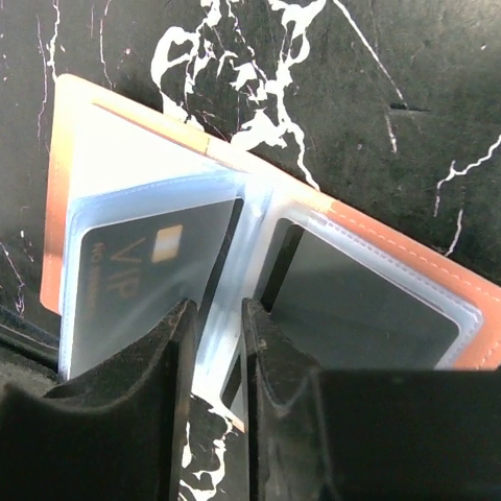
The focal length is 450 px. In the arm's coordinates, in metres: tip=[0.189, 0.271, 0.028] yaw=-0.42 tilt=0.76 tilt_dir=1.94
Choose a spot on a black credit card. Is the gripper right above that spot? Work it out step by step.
Black credit card: at (351, 317)
Spot straight below the gripper: (231, 298)
Offset right in the image ~ 0.042 m
Offset up in the image ~ 0.004 m
Image right, in the arm's axes = (cos(yaw), sin(yaw)) = (cos(-0.42), sin(-0.42)) = (0.913, -0.408)
Image up, in the arm's axes = (-sin(yaw), cos(yaw)) = (0.408, 0.913)
Move = offset right * image right + offset up * image up = 0.042 * (0.913, -0.408) + 0.004 * (0.408, 0.913) = (0.040, -0.013) m
New position = tip + move = (0.189, 0.271) + (0.040, -0.013) = (0.229, 0.258) m
Length of the move = sqrt(0.040**2 + (-0.013)**2) = 0.042 m
Lined up (within 0.02 m)? 0.042 >= 0.02, so no
